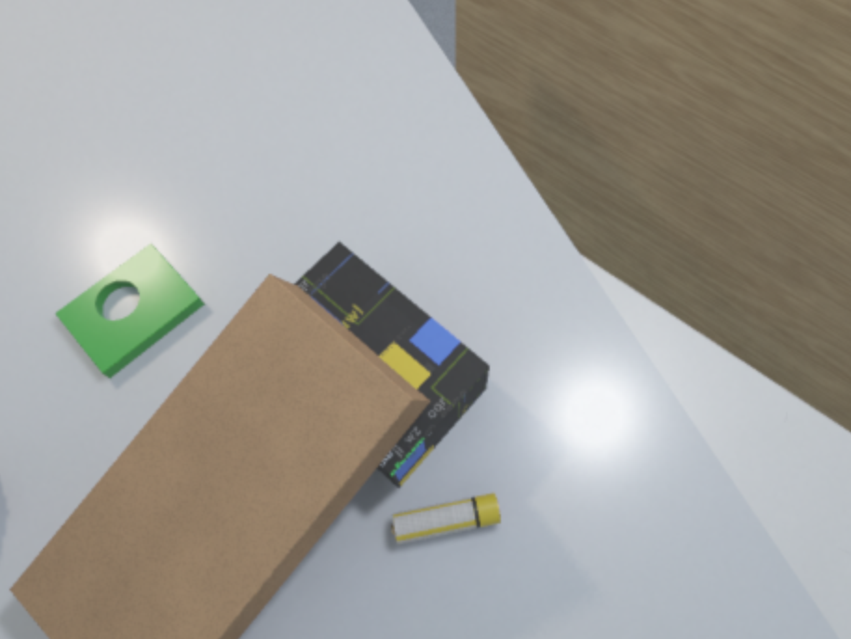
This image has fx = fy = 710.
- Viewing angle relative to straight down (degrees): 21 degrees
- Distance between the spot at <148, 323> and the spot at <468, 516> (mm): 195 mm
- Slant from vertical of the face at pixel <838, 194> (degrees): 0 degrees
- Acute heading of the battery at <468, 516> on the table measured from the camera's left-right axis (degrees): 10 degrees
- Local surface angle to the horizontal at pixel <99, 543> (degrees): 17 degrees
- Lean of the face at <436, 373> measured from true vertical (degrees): 90 degrees
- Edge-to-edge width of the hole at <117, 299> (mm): 23 mm
